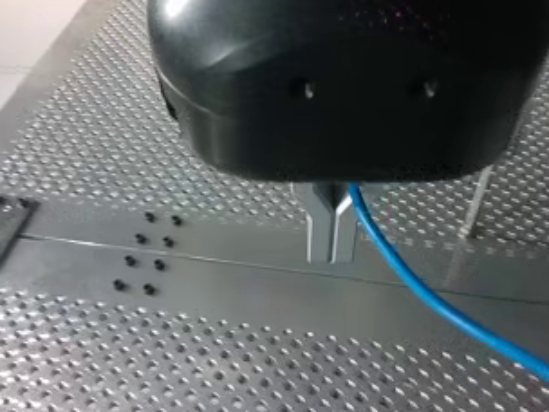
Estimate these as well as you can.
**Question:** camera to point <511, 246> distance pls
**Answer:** Around 55.3 cm

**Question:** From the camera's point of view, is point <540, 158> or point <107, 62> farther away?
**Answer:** Point <107, 62>

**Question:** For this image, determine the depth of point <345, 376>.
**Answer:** Around 46.2 cm

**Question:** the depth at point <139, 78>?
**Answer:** Around 77.6 cm

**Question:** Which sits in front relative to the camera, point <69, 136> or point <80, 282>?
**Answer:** Point <80, 282>

